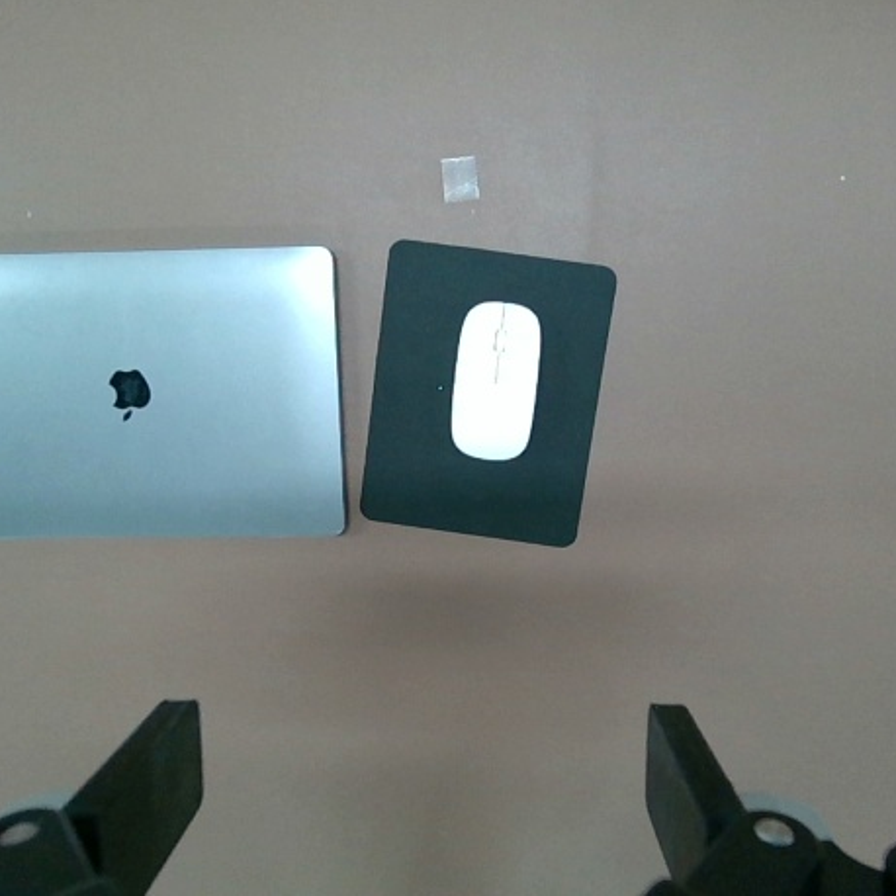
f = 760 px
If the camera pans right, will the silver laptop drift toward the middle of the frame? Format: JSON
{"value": "no"}

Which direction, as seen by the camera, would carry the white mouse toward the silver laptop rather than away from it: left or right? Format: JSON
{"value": "left"}

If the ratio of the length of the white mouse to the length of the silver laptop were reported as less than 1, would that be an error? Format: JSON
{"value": "no"}

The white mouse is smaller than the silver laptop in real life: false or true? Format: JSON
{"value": "true"}

